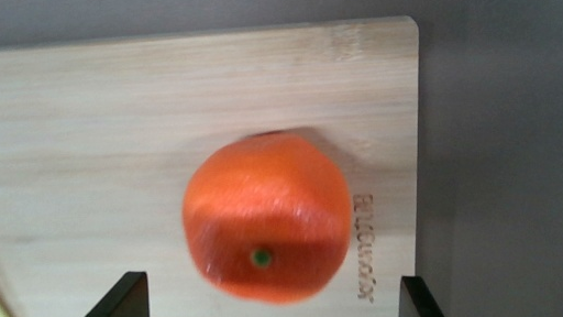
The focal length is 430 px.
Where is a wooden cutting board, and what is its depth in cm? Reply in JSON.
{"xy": [76, 141], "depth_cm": 21.9}
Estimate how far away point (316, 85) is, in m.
0.199
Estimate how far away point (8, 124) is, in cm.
21.9
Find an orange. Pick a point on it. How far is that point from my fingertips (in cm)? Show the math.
Where the fingertips would meet: pixel (274, 299), depth: about 16.4 cm
Orange: pixel (267, 204), depth: about 16.3 cm
Ahead = object depth - fingertip depth = 16.3 - 16.4 = -0.1 cm
Right of the fingertips: about -0.3 cm
Down from the fingertips: about -3.7 cm
Straight-line distance = sqrt(ahead^2 + right^2 + down^2) = sqrt((-0.1)^2 + (-0.3)^2 + (-3.7)^2) = 3.7 cm
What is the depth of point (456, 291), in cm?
25.1
